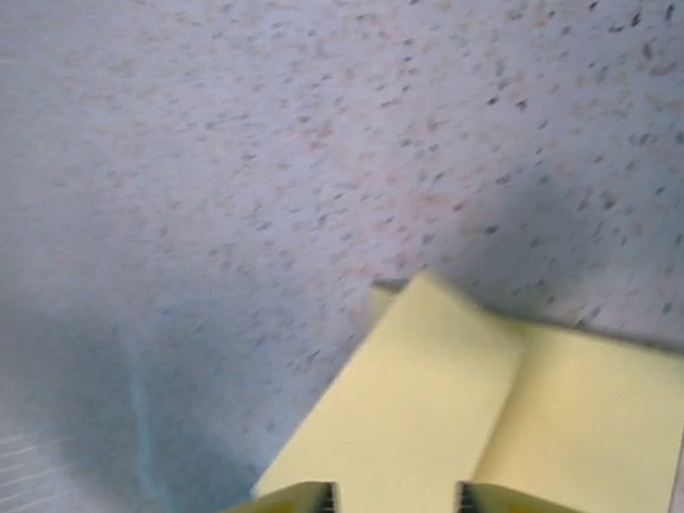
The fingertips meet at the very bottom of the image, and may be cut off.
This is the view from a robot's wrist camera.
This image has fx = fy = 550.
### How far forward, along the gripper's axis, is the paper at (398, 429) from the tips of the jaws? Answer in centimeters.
4.8

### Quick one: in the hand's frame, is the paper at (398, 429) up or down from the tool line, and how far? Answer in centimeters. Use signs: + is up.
-2.1

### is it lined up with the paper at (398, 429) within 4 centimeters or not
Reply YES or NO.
YES

